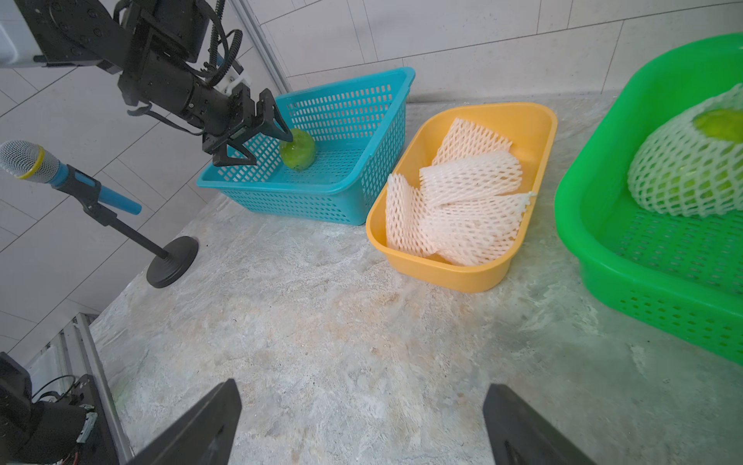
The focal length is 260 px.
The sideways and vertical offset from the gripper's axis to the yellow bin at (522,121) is 0.206 m to the right and 0.072 m up.
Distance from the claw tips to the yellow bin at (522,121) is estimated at 0.375 m.
